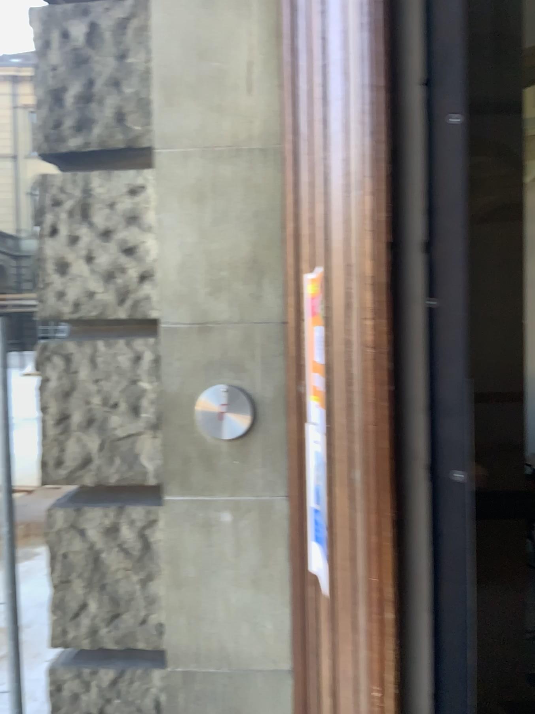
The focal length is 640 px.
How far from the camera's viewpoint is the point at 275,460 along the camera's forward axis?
1.84 m

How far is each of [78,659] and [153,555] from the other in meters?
0.41

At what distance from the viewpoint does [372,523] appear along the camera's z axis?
22.5 inches

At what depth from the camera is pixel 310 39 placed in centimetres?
111

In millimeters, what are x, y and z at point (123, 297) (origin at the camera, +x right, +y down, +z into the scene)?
(-437, -181, 1931)

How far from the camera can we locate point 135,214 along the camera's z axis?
6.30 ft

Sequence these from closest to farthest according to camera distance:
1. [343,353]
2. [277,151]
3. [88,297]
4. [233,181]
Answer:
[343,353]
[277,151]
[233,181]
[88,297]

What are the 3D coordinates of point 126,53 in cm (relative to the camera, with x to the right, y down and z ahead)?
(-43, -91, 190)

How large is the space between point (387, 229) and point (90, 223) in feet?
5.23

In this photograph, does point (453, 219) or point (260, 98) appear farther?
point (260, 98)

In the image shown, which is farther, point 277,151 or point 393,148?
point 277,151

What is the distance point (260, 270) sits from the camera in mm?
1834

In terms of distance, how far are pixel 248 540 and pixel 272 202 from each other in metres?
0.99

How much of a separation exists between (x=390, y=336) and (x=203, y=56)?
1.58 metres

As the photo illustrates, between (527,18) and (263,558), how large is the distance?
218 centimetres

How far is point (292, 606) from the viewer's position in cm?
117

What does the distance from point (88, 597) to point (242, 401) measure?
0.79 metres

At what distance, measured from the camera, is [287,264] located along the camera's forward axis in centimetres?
95

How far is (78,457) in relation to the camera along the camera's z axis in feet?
6.45

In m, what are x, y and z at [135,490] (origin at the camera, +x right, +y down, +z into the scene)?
(-0.40, 0.41, 1.95)

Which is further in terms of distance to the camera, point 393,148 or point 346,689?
point 346,689

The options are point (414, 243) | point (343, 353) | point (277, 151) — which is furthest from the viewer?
point (277, 151)

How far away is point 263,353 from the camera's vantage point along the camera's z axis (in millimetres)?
1848
